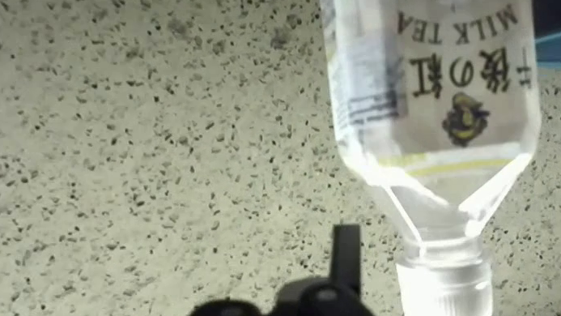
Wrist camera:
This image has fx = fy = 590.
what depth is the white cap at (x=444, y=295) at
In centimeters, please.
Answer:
Maybe 17.2 centimeters.
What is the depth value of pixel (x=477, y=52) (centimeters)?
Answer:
Approximately 15.4 centimeters.
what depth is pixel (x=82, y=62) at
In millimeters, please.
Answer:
Close to 298 millimeters.
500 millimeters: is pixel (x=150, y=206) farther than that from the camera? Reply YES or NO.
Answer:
NO
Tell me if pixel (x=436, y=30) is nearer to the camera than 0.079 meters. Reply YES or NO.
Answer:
NO
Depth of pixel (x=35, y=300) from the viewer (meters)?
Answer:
It's roughly 0.295 meters from the lens.
